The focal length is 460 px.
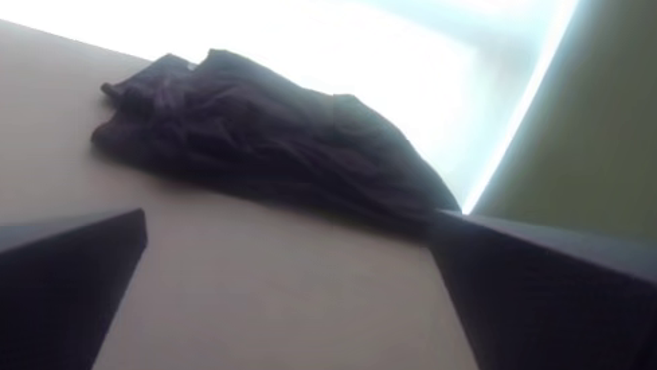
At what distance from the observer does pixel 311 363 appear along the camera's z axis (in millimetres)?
246

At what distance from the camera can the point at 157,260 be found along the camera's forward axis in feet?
0.870

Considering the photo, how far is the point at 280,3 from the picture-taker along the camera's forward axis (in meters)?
0.613

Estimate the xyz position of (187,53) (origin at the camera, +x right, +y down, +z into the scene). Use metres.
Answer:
(-0.204, -0.187, 0.625)

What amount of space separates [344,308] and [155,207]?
144 millimetres

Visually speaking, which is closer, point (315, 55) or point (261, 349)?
point (261, 349)

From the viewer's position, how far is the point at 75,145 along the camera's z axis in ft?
1.041

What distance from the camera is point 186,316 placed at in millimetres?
239

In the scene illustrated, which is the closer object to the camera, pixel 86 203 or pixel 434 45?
pixel 86 203

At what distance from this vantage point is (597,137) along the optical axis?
30.51 inches

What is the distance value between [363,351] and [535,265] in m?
0.215

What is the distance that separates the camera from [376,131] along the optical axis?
496 mm

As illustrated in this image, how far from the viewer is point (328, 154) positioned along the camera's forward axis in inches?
16.29

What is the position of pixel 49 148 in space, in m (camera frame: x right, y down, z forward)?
(-0.208, -0.020, 0.300)

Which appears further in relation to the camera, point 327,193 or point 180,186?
point 327,193

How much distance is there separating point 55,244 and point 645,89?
94.8cm

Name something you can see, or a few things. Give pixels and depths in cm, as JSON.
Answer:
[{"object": "cloth", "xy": [269, 133], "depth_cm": 39.9}]

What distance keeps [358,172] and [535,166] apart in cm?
54.9
